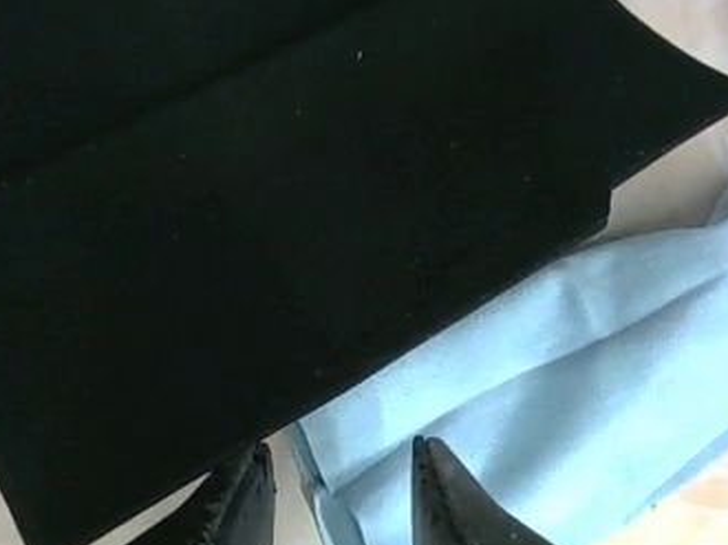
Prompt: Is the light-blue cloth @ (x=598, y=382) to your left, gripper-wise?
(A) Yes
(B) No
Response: (B) No

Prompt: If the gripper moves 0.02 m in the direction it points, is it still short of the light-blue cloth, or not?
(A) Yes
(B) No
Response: (A) Yes

